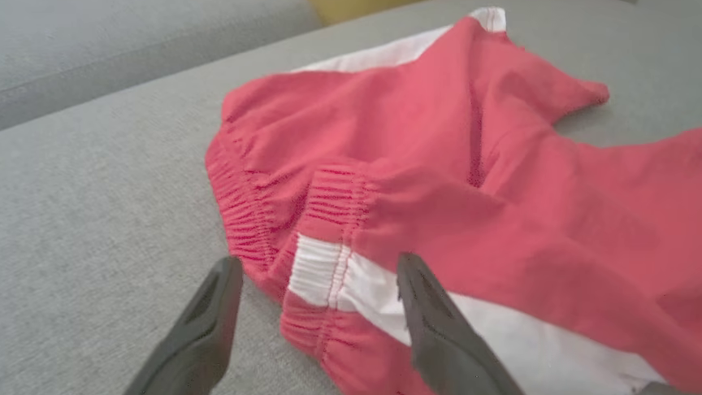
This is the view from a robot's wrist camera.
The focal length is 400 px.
[request] Estimate, in the real 3D scene, the distance from the spot at [48, 170] to the spot at [449, 224].
[reply] 8.7 inches
[request] the depth at the spot at [145, 274]?
[reply] 6.3 inches
[request] What's the distance to the spot at [314, 336] from the camera position?
[reply] 4.9 inches
[request] Distance, the spot at [589, 258] to the spot at [305, 291]?
[reply] 3.6 inches
[request] the spot at [48, 170] or the spot at [305, 291] nearer to camera
[reply] the spot at [305, 291]
[request] the camera and the spot at [589, 258] less than 2 inches apart? Reply YES or NO.
[reply] NO
[request] Guess how far the spot at [449, 224] is from the lens.
[reply] 5.2 inches
[request] What depth would a depth sensor at the camera report for the spot at [169, 288]?
[reply] 6.2 inches
